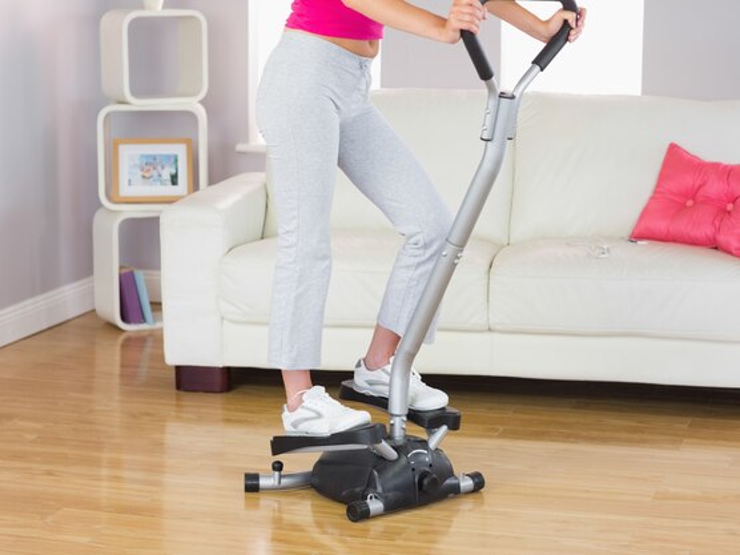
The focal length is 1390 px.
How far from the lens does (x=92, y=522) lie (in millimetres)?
3014

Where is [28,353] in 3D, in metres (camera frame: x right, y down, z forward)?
(-1.17, 0.26, 4.76)

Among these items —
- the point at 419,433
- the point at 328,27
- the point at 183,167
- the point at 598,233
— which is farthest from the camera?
the point at 183,167

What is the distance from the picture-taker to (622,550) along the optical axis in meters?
2.82

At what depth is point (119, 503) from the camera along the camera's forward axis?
10.3ft

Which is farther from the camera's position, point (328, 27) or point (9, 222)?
point (9, 222)

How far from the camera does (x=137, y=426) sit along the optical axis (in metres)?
3.82

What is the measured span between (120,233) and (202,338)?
1.71 metres

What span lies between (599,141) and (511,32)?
1089mm

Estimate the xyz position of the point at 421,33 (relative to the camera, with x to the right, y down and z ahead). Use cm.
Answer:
(10, -47, 269)

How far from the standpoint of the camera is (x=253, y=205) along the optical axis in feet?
14.5

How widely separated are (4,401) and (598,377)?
5.70 ft

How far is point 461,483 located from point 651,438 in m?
0.77

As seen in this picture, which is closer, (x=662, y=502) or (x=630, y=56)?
(x=662, y=502)

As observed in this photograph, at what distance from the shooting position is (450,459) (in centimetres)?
349

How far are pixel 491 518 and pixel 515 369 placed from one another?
990 mm

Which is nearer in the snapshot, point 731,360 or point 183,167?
point 731,360

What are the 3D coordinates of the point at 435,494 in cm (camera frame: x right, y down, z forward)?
(15, 49, 311)

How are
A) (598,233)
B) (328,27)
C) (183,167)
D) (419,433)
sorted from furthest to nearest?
1. (183,167)
2. (598,233)
3. (419,433)
4. (328,27)

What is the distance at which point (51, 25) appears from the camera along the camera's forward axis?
5.17 m

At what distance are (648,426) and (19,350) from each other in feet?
7.25

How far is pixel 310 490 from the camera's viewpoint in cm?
324

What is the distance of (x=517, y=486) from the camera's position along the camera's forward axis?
327cm
